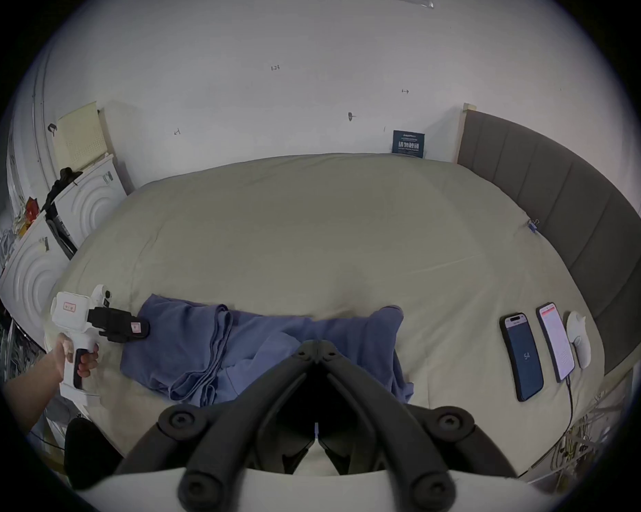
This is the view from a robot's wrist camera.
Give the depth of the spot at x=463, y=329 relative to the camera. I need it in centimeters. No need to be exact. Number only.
22
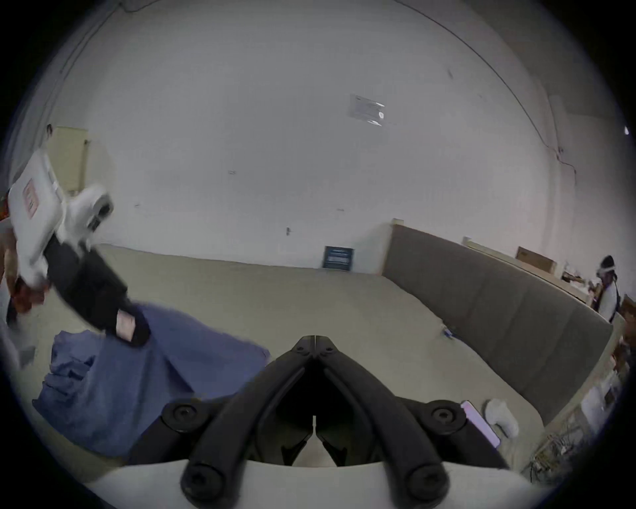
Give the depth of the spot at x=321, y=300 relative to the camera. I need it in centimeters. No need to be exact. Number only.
69
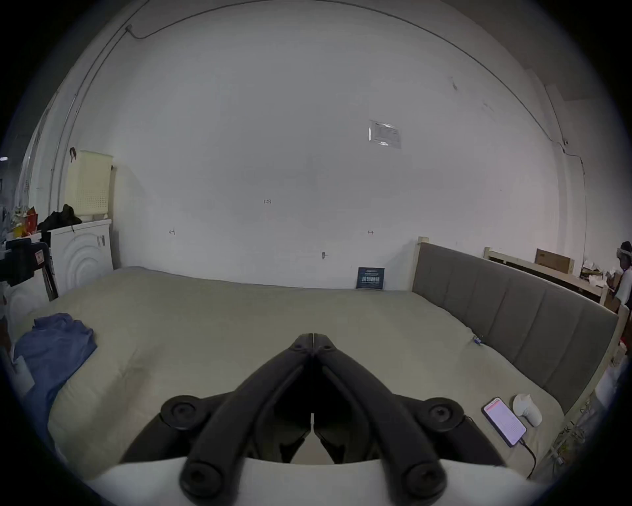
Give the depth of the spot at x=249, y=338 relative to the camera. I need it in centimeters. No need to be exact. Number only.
53
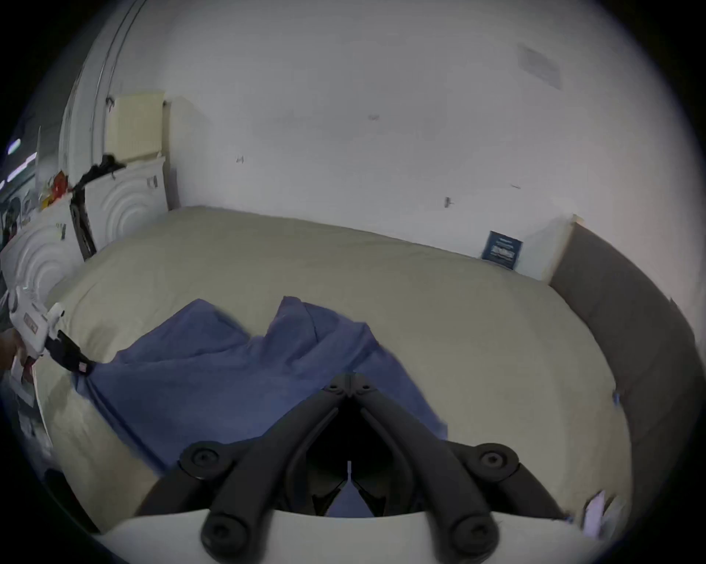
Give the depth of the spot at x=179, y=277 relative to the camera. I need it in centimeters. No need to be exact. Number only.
42
